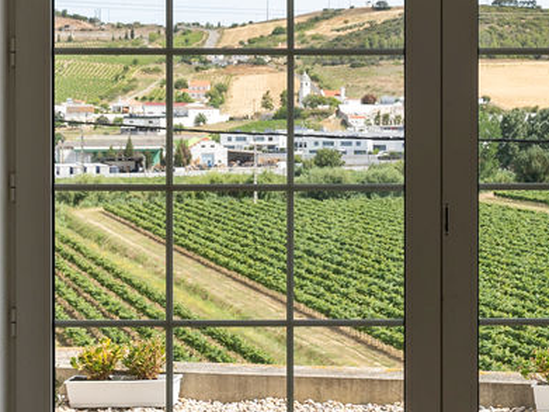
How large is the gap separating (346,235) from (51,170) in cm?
105

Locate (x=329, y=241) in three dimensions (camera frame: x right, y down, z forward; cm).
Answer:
(20, 12, 400)

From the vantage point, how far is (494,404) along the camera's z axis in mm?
3975

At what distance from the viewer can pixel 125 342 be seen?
4125 millimetres

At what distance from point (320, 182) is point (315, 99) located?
0.29 meters

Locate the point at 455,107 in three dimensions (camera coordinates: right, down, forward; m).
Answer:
(0.63, -0.34, 3.88)

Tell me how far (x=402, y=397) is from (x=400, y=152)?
34.1 inches

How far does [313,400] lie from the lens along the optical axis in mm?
4056

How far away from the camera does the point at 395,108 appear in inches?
155

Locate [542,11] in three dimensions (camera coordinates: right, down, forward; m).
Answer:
(0.94, -0.68, 3.83)

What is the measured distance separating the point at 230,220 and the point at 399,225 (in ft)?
1.96

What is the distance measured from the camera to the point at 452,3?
385 cm

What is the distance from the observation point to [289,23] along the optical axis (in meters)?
3.94

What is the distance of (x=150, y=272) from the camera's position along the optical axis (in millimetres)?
4100

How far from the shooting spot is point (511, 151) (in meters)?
3.89

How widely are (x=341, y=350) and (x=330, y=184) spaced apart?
0.59 m

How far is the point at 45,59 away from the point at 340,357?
4.82 feet

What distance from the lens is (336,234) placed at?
3998mm
